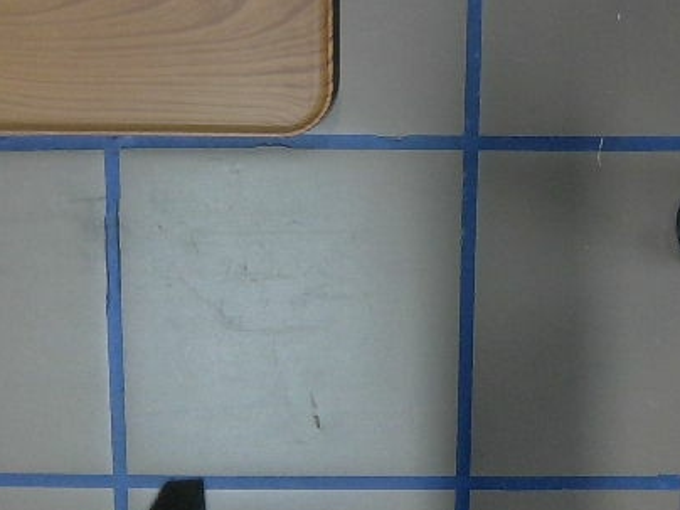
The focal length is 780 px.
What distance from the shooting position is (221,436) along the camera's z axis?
557 millimetres

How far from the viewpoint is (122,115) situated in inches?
20.58

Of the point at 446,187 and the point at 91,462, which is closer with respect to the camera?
the point at 446,187

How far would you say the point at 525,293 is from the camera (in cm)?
53.1

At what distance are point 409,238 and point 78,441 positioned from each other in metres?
0.272

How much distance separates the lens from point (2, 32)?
0.516 meters

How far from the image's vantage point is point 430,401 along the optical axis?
546 millimetres

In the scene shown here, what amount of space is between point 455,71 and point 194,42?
173mm

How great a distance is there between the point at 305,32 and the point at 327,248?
5.69 inches

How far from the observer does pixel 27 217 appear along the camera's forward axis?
538mm

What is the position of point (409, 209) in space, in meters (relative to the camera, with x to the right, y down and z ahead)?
(0.047, -0.031, 0.525)

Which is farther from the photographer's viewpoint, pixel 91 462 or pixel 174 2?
pixel 91 462

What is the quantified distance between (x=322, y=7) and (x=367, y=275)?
0.594 ft

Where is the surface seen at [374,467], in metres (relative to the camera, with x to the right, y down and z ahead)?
(0.025, 0.149, 0.556)

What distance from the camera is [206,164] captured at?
52.6 cm

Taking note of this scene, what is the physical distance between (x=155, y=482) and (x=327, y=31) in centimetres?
33.5

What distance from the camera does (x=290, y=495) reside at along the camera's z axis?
0.562m

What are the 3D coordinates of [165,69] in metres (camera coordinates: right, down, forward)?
(-0.115, -0.123, 0.516)

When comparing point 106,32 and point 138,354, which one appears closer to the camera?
point 106,32

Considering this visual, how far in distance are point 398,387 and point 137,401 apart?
0.181 metres

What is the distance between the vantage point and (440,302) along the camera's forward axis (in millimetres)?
534
